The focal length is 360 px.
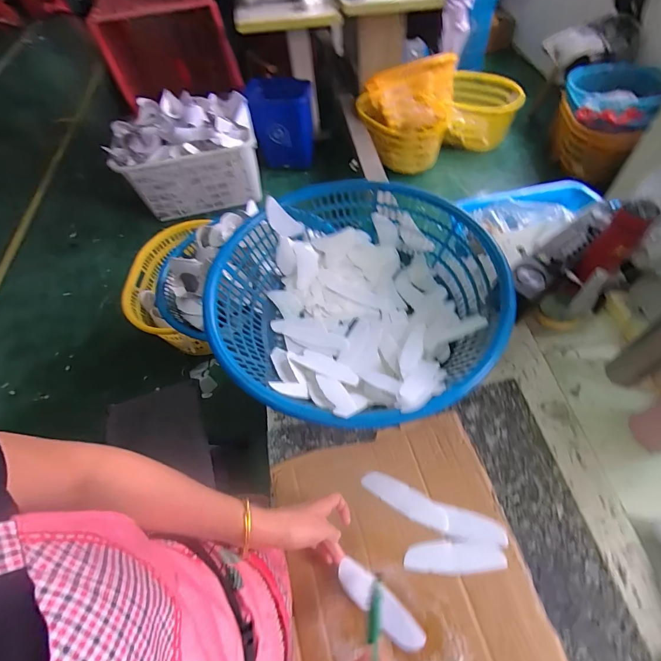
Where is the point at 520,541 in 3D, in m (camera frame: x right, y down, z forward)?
(0.276, 0.304, 0.494)

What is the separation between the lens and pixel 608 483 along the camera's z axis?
53.8 cm

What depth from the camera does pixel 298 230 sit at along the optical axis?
2.619ft

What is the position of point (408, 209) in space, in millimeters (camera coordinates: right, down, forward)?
(171, -261, 758)

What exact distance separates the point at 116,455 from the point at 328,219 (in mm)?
623

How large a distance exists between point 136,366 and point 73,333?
42.6 cm

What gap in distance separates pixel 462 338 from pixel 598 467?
30.1 cm

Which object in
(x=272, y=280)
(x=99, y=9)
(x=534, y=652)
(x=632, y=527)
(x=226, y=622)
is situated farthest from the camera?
(x=99, y=9)

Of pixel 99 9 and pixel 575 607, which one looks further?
pixel 99 9

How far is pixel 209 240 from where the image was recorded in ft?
3.644

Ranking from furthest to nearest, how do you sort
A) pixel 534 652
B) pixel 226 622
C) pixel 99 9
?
pixel 99 9
pixel 534 652
pixel 226 622

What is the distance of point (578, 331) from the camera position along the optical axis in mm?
711

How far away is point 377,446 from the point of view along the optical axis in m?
0.577

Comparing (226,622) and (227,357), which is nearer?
(226,622)

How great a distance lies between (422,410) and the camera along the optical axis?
49.8 cm

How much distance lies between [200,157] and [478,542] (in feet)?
6.810

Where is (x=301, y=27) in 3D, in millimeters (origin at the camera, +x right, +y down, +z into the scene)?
(-130, -1472, 1763)

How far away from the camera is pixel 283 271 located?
0.807 metres

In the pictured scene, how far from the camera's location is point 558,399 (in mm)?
610

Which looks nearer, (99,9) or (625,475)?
(625,475)

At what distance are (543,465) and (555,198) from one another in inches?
40.01

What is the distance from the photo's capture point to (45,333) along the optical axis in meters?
1.837

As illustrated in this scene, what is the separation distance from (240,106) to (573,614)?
2238 mm
